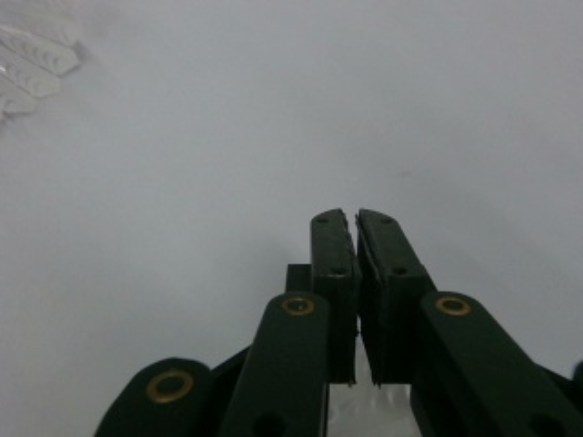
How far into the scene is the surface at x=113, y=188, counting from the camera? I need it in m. around 0.142 m
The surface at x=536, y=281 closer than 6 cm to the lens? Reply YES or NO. NO
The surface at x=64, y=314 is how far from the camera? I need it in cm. around 12.7 cm
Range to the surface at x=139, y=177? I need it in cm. around 14.4 cm
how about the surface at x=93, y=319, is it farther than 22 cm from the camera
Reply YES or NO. NO
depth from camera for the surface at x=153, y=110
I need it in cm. around 15.4 cm
